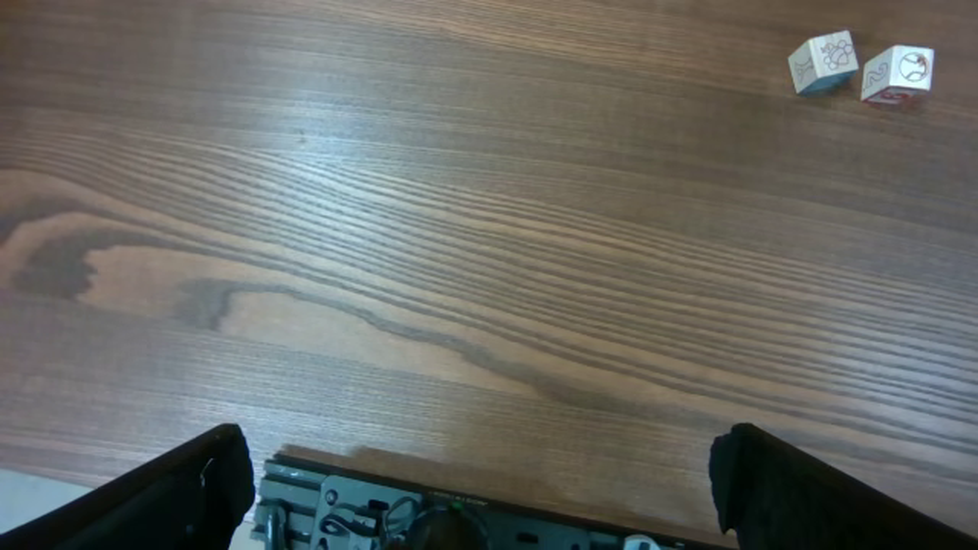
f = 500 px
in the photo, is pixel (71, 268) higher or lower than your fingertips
In the photo, pixel (71, 268) appears higher than the fingertips.
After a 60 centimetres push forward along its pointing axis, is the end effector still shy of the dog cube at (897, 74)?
no
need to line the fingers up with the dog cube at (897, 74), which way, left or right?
It's right for the dog cube at (897, 74).
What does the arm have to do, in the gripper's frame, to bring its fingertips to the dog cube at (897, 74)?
It's 29.2 centimetres right, 4.7 centimetres up and 31.0 centimetres forward in the gripper's frame.
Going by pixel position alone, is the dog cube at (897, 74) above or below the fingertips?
The dog cube at (897, 74) appears above the fingertips in the shot.
